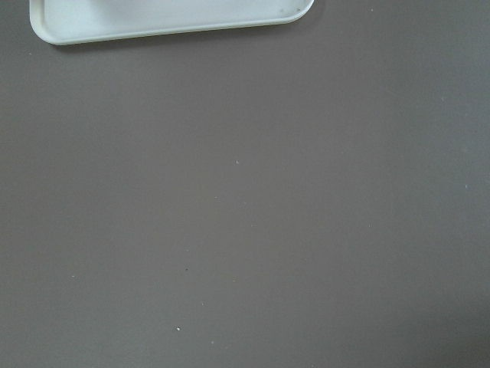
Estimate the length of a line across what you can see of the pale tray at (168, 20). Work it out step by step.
Actual size: about 27.9 cm
Edges: (31, 23), (286, 23)
Size in the image = 286 - 31 = 255 px
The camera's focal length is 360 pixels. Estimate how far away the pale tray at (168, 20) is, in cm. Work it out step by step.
Distance from the camera = focal length * actual size / size in the image = 360 * 27.9 / 255 = 39.4 cm
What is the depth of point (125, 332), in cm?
37.1
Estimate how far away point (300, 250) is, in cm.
35.5
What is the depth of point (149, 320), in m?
0.369
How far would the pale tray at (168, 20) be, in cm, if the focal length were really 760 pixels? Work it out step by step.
Distance from the camera = focal length * actual size / size in the image = 760 * 27.9 / 255 = 83.2 cm
